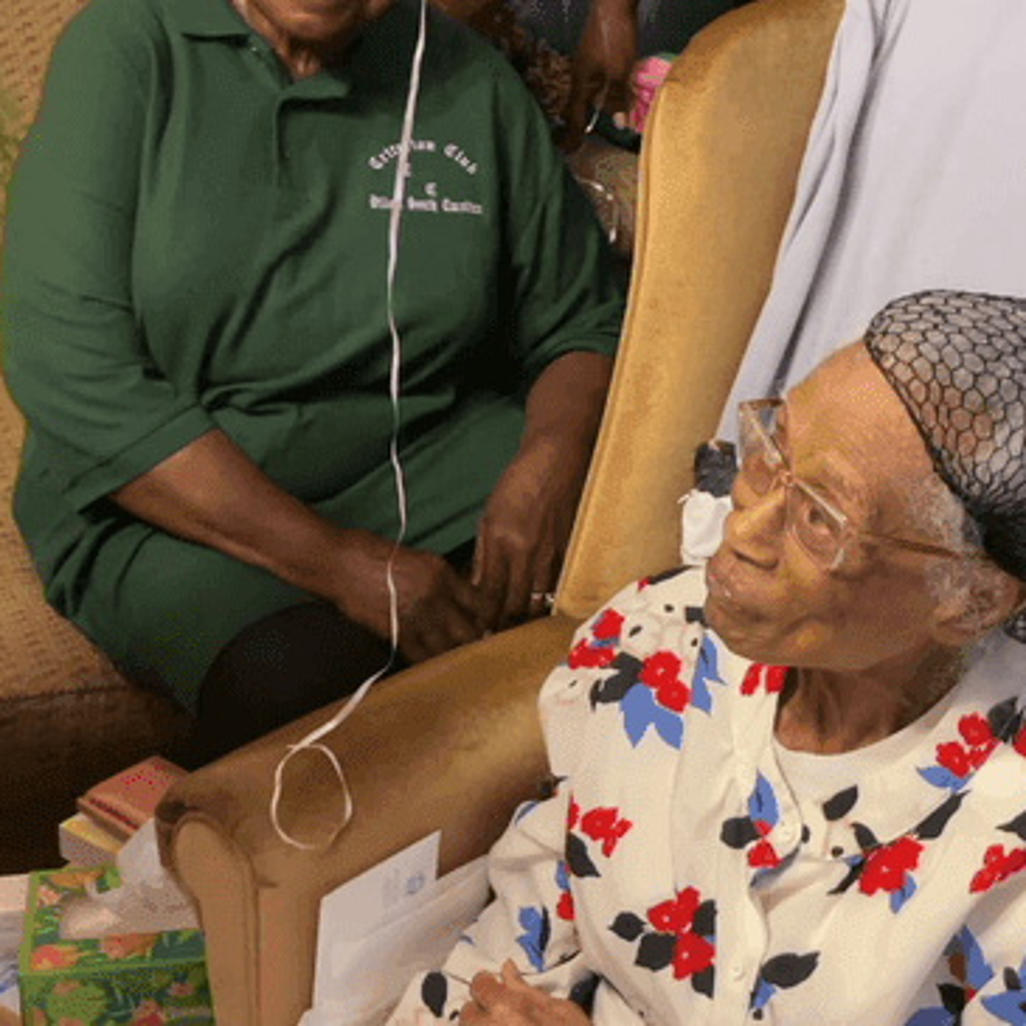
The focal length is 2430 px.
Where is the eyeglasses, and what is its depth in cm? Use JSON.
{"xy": [802, 496], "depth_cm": 158.6}
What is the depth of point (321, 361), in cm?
218.2
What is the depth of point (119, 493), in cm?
216.8
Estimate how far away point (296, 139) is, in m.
2.136
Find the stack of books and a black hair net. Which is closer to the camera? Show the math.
Stack of books: pixel (116, 810), depth ≈ 199.9 cm
Black hair net: pixel (1016, 425), depth ≈ 152.9 cm
Compare the depths: 152.9 < 199.9
Answer: black hair net
